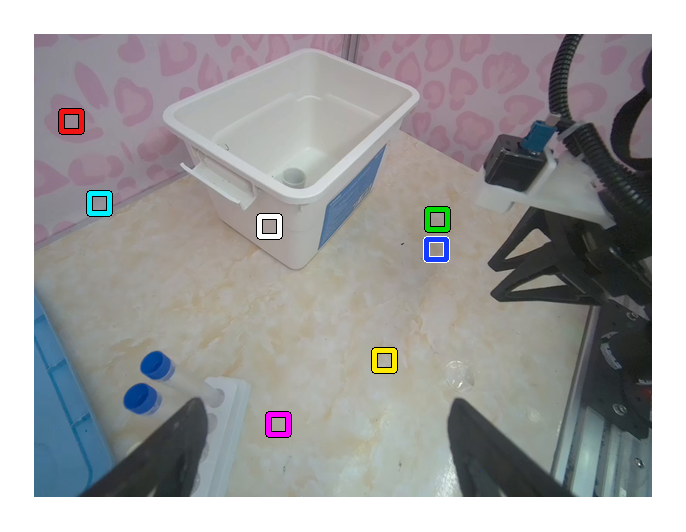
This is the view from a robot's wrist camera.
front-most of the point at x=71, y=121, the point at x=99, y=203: The point at x=71, y=121.
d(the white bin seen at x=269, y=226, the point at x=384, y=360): 23.4 cm.
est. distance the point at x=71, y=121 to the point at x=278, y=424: 49.4 cm.
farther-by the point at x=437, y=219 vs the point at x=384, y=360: 17.0 cm.
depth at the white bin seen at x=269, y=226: 34.8 cm.
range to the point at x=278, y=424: 30.0 cm.
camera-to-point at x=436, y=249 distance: 48.9 cm.
